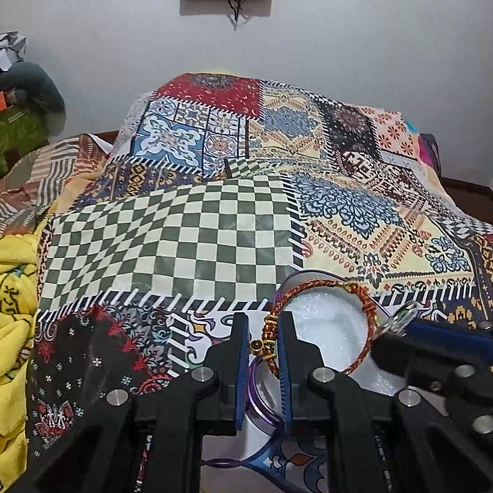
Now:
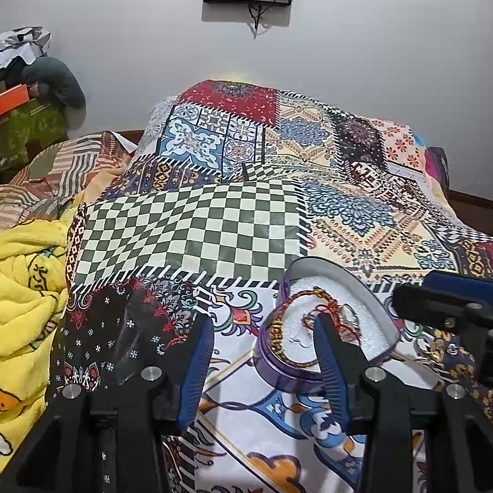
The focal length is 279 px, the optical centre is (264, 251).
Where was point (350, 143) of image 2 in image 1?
[340, 132]
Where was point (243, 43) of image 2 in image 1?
[223, 35]
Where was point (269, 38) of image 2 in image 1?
[250, 28]
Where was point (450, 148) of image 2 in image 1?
[439, 135]
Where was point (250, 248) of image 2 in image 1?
[233, 260]
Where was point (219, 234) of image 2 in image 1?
[194, 245]
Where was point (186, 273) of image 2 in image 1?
[156, 297]
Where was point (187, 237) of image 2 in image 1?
[157, 252]
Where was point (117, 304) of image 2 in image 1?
[82, 337]
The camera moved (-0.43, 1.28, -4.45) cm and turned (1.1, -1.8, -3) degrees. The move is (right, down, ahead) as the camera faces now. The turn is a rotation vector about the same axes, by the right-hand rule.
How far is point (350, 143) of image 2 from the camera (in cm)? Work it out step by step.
Match in image 1: (340, 132)
Lens distortion: too large to triangulate
Estimated depth: about 61.6 cm
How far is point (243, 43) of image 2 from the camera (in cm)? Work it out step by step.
Match in image 1: (223, 35)
Lens distortion: too large to triangulate
Estimated depth: about 107.4 cm
